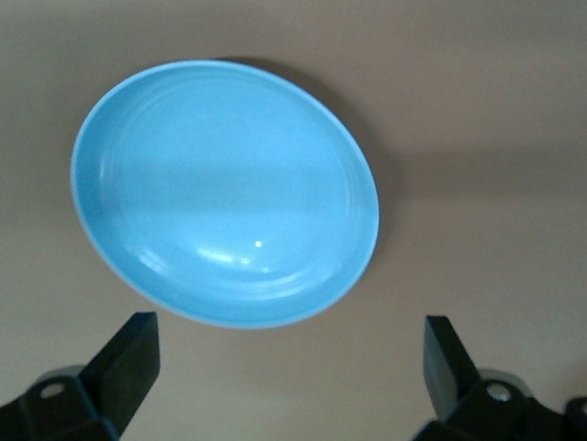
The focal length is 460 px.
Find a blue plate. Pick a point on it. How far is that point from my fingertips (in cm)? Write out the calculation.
Where the fingertips would meet: at (295, 326), depth ≈ 16.4 cm
Blue plate: at (224, 194), depth ≈ 30.7 cm
Ahead = object depth - fingertip depth = 30.7 - 16.4 = 14.3 cm
Right of the fingertips ≈ -5.7 cm
Down from the fingertips ≈ -3.7 cm
Straight-line distance = sqrt(ahead^2 + right^2 + down^2) = sqrt(14.3^2 + (-5.7)^2 + (-3.7)^2) = 15.8 cm
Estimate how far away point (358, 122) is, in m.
0.284
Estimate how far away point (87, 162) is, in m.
0.291
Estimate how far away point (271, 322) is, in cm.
33.1
